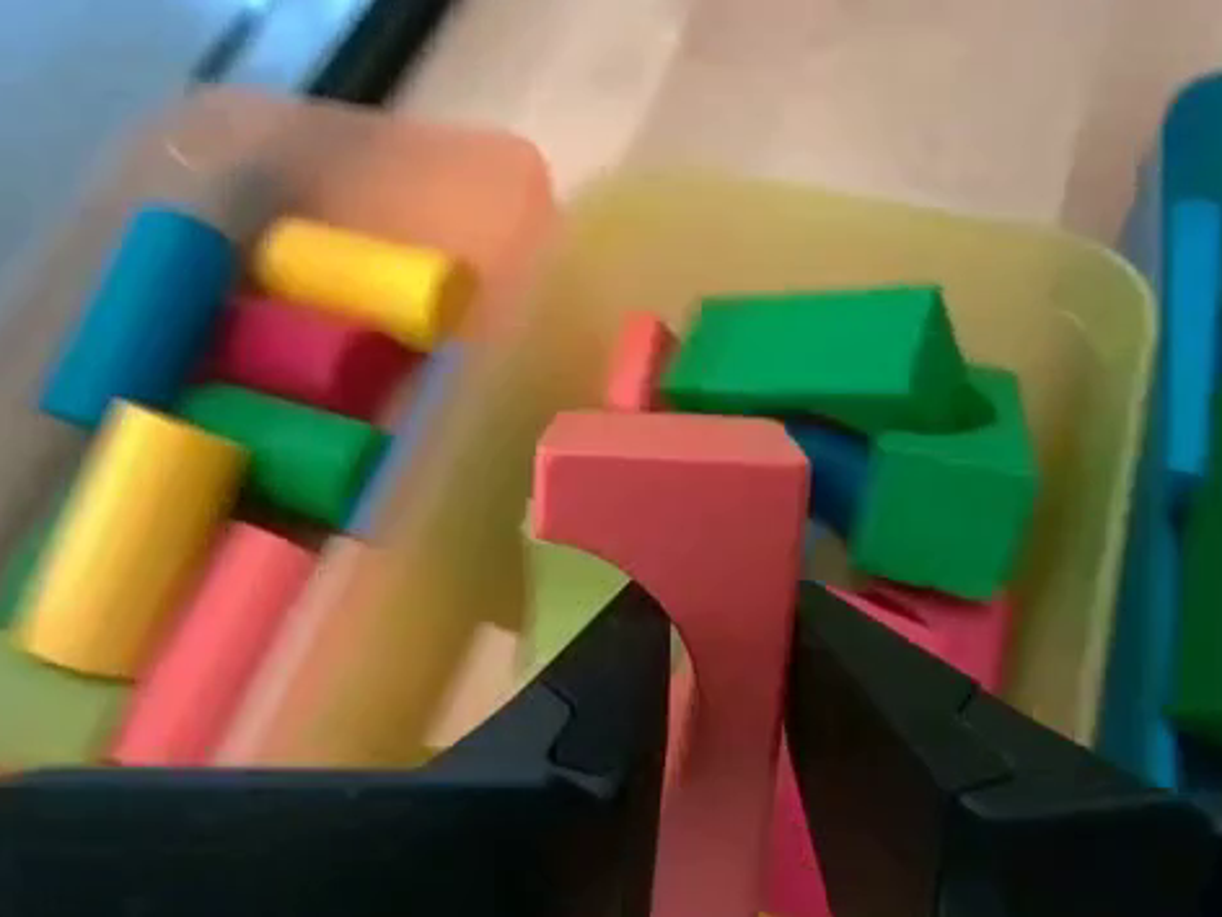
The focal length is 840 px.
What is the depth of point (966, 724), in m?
0.068
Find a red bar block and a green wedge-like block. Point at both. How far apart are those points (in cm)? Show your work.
Red bar block: pixel (190, 690), depth ~ 19.2 cm
Green wedge-like block: pixel (845, 358), depth ~ 17.6 cm
Offset across the image ~ 16.4 cm
Depth offset = 19.2 - 17.6 = 1.6 cm
Straight-line distance = sqrt(offset across the image**2 + depth offset**2) = sqrt(16.4**2 + 1.6**2) = 16.5 cm
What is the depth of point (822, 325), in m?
0.185
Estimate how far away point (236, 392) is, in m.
0.230
